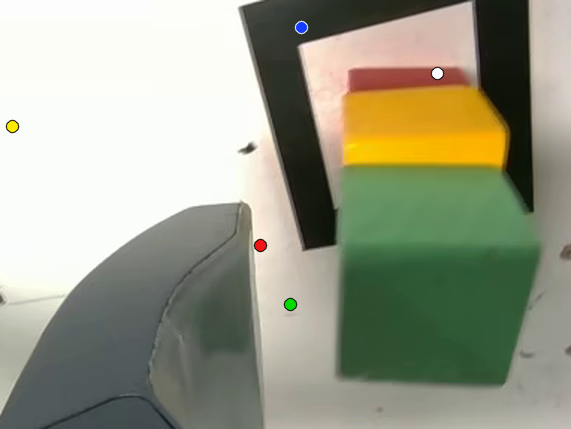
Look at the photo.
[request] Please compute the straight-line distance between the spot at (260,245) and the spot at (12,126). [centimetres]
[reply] 11.9cm
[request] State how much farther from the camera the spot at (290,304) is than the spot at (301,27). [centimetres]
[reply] It's 6.2cm deeper.
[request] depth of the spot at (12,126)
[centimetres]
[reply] Its depth is about 24.5cm.
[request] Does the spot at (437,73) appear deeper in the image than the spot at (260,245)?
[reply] No.
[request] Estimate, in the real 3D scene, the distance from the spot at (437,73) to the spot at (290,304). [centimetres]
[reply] Estimated: 12.3cm.
